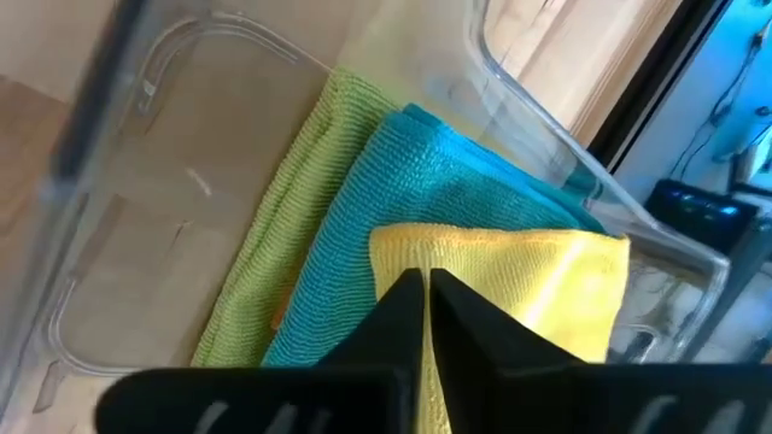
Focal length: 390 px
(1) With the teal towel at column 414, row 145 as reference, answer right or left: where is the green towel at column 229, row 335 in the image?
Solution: left
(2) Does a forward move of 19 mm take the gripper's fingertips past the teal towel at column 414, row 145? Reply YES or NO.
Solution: NO
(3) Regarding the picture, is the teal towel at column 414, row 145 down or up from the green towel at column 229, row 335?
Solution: up
